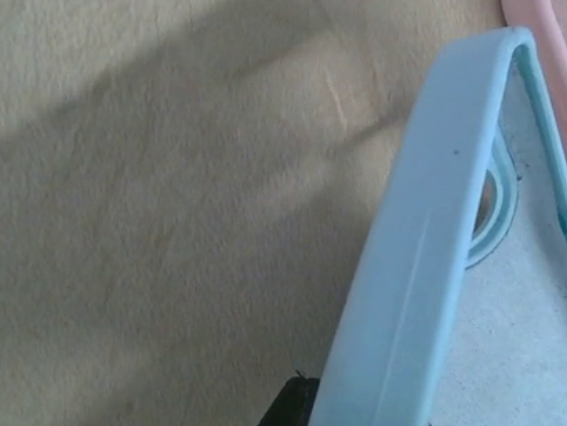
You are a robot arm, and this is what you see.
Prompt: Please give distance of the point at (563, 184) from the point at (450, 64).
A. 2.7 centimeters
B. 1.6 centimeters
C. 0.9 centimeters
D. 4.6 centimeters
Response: D

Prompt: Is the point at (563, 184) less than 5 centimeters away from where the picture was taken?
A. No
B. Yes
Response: A

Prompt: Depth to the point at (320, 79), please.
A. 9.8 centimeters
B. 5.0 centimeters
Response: A

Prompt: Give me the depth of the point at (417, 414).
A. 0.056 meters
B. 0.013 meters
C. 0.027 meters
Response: A

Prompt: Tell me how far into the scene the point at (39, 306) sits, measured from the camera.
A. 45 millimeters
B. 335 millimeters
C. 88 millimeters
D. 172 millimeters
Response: C

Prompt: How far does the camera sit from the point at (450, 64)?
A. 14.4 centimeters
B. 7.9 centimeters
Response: B

